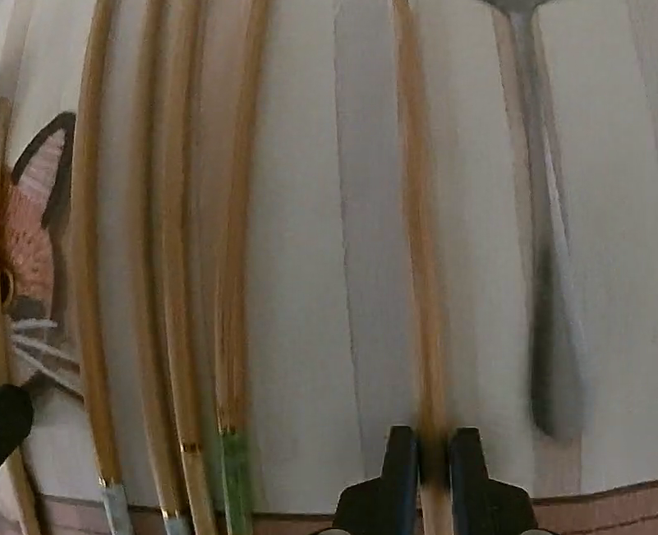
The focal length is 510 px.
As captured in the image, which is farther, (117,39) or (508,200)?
(117,39)

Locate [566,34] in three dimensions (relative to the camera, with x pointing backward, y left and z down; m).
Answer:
(-0.126, -0.065, -0.070)

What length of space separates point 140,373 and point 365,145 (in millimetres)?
93

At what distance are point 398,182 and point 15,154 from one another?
143 millimetres

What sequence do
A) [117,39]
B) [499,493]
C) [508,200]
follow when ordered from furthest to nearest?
[117,39] > [508,200] > [499,493]

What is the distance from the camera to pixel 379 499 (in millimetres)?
91

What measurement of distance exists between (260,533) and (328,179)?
106 millimetres

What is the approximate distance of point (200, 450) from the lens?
141 millimetres

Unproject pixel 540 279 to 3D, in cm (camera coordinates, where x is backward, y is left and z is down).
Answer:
(-12.5, -5.5, 0.3)

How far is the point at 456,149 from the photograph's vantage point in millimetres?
132

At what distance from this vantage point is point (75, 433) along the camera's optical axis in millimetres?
152

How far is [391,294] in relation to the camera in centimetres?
13.3

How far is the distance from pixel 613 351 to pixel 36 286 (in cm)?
18.4

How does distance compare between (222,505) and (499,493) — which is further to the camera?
(222,505)

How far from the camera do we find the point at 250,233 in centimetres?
14.2

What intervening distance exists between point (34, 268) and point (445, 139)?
141mm

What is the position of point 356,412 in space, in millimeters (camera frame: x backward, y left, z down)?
(-134, -7, 39)

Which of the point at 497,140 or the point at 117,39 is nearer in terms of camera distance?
the point at 497,140

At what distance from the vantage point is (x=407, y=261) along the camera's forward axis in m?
0.13

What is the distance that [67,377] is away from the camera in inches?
6.02

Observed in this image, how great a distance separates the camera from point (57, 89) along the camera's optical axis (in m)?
0.16

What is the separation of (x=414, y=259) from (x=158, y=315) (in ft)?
0.25

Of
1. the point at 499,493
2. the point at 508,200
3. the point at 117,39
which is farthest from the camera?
the point at 117,39
